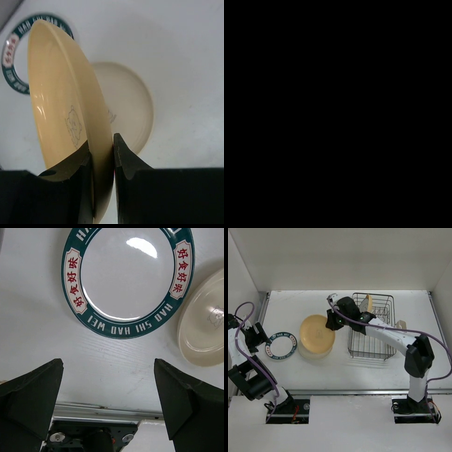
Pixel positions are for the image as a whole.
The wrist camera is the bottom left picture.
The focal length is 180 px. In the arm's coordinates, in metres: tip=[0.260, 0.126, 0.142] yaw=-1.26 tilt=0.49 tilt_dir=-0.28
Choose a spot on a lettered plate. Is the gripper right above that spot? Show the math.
Lettered plate: pixel (127, 279)
Where the gripper would land: (86, 317)
Error right in the picture ≈ 0.061 m
Error up in the picture ≈ 0.045 m
Picture right, in the arm's axes = (cos(yaw), sin(yaw)) = (cos(-1.26), sin(-1.26)) = (0.306, -0.952)
Picture up, in the arm's axes = (-sin(yaw), cos(yaw)) = (0.952, 0.306)
Move = error right × picture right + error up × picture up = 0.061 × (0.306, -0.952) + 0.045 × (0.952, 0.306) = (0.062, -0.044) m
Goal = tip + move = (0.260, 0.126) + (0.062, -0.044) = (0.322, 0.082) m
Length of the move = √(0.062² + (-0.044)²) = 0.076 m
Lined up (within 0.02 m)? 0.076 ≥ 0.02, so no
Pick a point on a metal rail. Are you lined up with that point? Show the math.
Metal rail: pixel (103, 407)
Where the gripper would land: (86, 317)
Error right in the picture ≈ 0.025 m
Error up in the picture ≈ -0.208 m
Picture right, in the arm's axes = (cos(yaw), sin(yaw)) = (cos(-1.26), sin(-1.26)) = (0.306, -0.952)
Picture up, in the arm's axes = (-sin(yaw), cos(yaw)) = (0.952, 0.306)
Move = error right × picture right + error up × picture up = 0.025 × (0.306, -0.952) + (-0.208) × (0.952, 0.306) = (-0.190, -0.087) m
Goal = tip + move = (0.260, 0.126) + (-0.190, -0.087) = (0.070, 0.039) m
Length of the move = √((-0.190)² + (-0.087)²) = 0.209 m
Lined up (within 0.02 m)? 0.209 ≥ 0.02, so no
